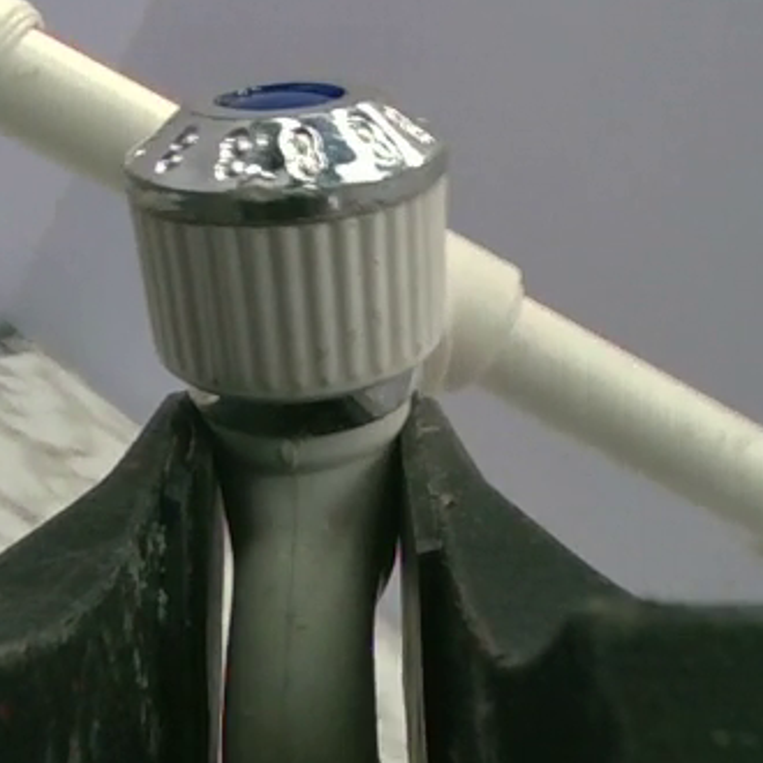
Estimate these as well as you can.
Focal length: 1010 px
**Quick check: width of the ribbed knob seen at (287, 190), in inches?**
Approx. 1.4 in

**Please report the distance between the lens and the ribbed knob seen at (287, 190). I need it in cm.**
Approx. 10.8 cm

